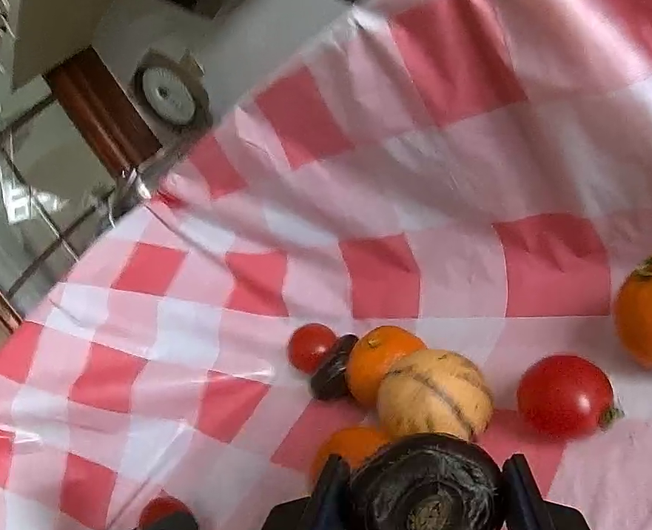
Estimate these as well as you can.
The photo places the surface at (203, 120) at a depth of 117.2 cm.
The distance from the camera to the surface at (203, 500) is 26.0 cm.
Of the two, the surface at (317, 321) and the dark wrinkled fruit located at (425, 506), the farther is the surface at (317, 321).
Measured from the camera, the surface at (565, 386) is 13.2 cm away.
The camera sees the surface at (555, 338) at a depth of 18.7 cm.
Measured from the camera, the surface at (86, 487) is 31.4 cm away.
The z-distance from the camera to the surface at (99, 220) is 159.2 cm.
